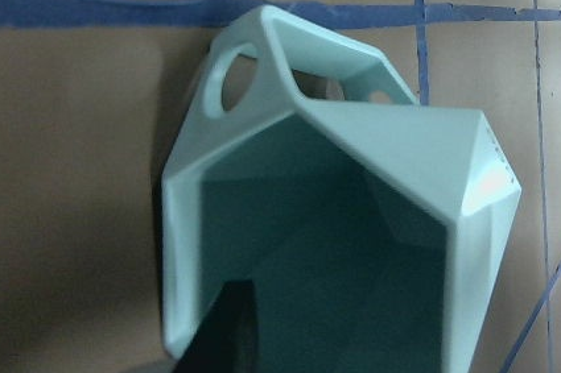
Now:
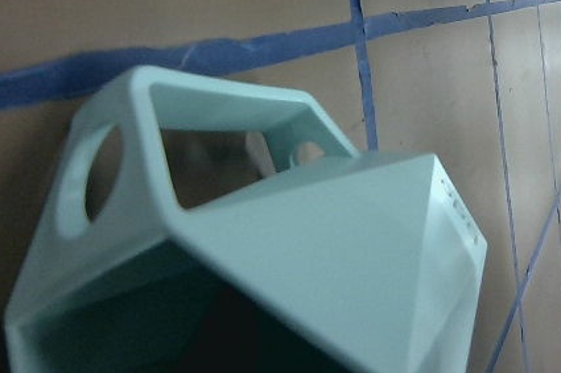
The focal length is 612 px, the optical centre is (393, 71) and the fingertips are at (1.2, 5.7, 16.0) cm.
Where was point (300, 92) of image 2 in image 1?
[375, 49]
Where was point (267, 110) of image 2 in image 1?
[350, 58]
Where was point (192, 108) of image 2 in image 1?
[296, 46]
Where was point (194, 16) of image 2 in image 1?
out of view
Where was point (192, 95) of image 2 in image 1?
[299, 34]
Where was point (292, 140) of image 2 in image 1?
[365, 89]
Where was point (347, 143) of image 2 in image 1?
[411, 95]
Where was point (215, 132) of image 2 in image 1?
[307, 74]
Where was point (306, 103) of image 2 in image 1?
[380, 59]
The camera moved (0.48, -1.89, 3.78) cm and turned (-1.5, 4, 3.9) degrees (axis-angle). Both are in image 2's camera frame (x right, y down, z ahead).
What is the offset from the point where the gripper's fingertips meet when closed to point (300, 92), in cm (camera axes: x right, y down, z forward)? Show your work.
In image 1: (375, 49)
Lens distortion: small
Corrected for the turn = (375, 49) rotated by (1.5, -4, -3.9) degrees = (330, 36)
Parallax in y = 36 − 92 = -56 px
Pixels from centre = 36 − 71 = -35 px
Depth = (focal length × move down − pixels from centre × move ahead) ÷ parallax = (612 × (-1.89) − (-35) × 3.78) ÷ (-56) = (-1156.68 − (-132.3)) ÷ (-56) = -1024.38 ÷ (-56) = 18.3 cm
Right of the camera = (x − centre x) × depth ÷ focal length = (300 − 393) × 18.3 ÷ 612 = -2.8 cm
Down from the camera = (y − centre y) × depth ÷ focal length = (92 − 71) × 18.3 ÷ 612 = 0.6 cm
From the fingertips = (right, down, depth) − fingertips = (-2.8, 0.6, 18.3) − (1.2, 5.7, 16.0) = (-4.0, -5.1, 2.3) cm
Between the fingers? no
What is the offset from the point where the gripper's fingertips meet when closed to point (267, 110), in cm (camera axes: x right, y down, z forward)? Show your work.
In image 1: (350, 58)
Lens distortion: small
Corrected for the turn = (350, 58) rotated by (1.5, -4, -3.9) degrees = (305, 46)
Parallax in y = 46 − 110 = -64 px
Pixels from centre = 46 − 71 = -25 px
Depth = (focal length × move down − pixels from centre × move ahead) ÷ parallax = (612 × (-1.89) − (-25) × 3.78) ÷ (-64) = (-1156.68 − (-94.5)) ÷ (-64) = -1062.18 ÷ (-64) = 16.6 cm
Right of the camera = (x − centre x) × depth ÷ focal length = (267 − 393) × 16.6 ÷ 612 = -3.4 cm
Down from the camera = (y − centre y) × depth ÷ focal length = (110 − 71) × 16.6 ÷ 612 = 1.1 cm
From the fingertips = (right, down, depth) − fingertips = (-3.4, 1.1, 16.6) − (1.2, 5.7, 16.0) = (-4.6, -4.6, 0.6) cm
Between the fingers? no
